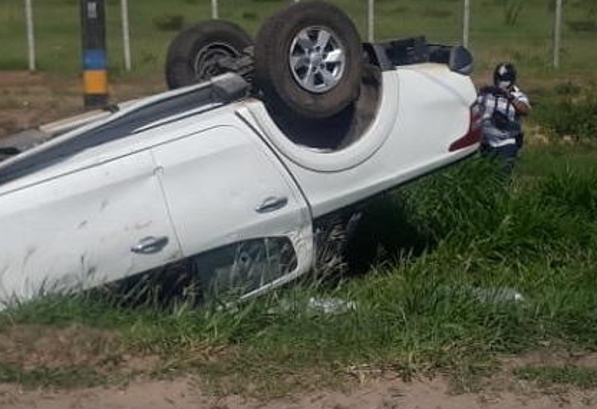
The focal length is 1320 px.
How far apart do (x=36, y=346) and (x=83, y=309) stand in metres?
0.48

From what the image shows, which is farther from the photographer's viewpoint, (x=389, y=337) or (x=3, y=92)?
(x=3, y=92)

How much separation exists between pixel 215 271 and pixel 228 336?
0.86 m

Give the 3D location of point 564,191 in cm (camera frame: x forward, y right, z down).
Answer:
(892, 178, -9)

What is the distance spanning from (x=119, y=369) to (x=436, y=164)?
229 cm

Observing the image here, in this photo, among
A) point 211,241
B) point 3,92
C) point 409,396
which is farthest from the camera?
point 3,92

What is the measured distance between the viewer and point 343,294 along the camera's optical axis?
6753 millimetres

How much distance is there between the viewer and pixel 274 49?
646 cm

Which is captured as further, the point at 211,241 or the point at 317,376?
the point at 211,241

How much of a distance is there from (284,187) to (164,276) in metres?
0.73

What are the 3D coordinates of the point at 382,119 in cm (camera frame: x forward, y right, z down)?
(667, 42, -43)

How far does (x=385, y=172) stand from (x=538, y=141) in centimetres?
837

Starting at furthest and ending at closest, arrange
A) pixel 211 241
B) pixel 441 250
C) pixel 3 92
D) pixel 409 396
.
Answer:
pixel 3 92
pixel 441 250
pixel 211 241
pixel 409 396

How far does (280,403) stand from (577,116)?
1098 cm

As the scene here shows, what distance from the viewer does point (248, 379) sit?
510 centimetres

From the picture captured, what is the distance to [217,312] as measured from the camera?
567 centimetres

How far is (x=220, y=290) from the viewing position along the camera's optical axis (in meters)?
6.24

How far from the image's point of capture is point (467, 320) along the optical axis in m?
5.66

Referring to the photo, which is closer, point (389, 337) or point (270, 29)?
point (389, 337)

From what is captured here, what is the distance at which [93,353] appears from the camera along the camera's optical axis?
5.29 metres

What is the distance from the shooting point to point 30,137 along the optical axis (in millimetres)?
7103

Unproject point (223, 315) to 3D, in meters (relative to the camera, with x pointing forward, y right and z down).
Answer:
(5.63, -0.32, 0.47)

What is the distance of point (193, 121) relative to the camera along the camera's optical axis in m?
6.38
